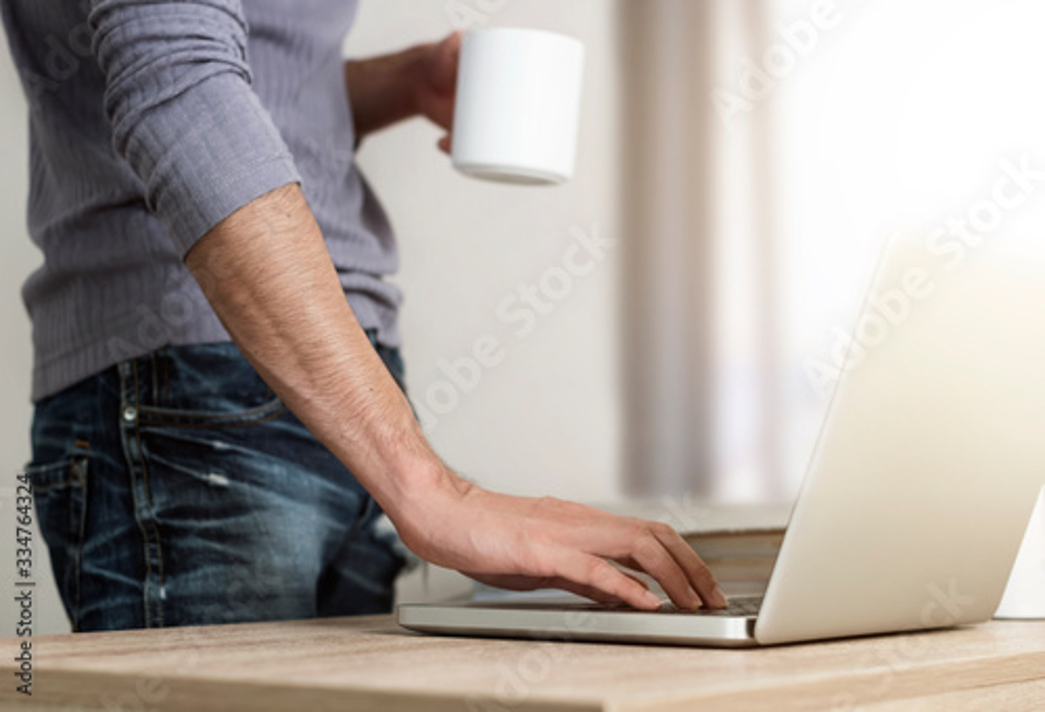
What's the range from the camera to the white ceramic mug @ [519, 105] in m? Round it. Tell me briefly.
1.10 m, roughly.
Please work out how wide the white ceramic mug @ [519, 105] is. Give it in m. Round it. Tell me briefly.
0.08 m wide.
